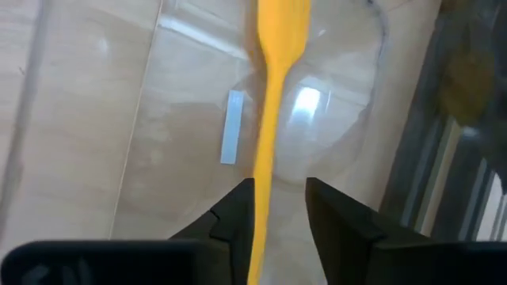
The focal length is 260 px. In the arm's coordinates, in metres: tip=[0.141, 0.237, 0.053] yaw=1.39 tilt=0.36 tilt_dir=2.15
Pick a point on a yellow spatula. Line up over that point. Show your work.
Yellow spatula: pixel (283, 14)
Spot straight below the gripper: (248, 164)
Error right in the picture ~ 0.018 m
Error up in the picture ~ 0.090 m
Picture right, in the arm's axes = (cos(yaw), sin(yaw)) = (cos(1.39), sin(1.39)) = (0.180, 0.984)
Picture up, in the arm's axes = (-sin(yaw), cos(yaw)) = (-0.984, 0.180)
Move = error right * picture right + error up * picture up = 0.018 * (0.180, 0.984) + 0.090 * (-0.984, 0.180) = (-0.085, 0.034) m
New position = tip + move = (0.141, 0.237) + (-0.085, 0.034) = (0.056, 0.271) m
Distance to move = sqrt((-0.085)**2 + 0.034**2) = 0.092 m
Already lined up (within 0.02 m)? 0.092 >= 0.02, so no
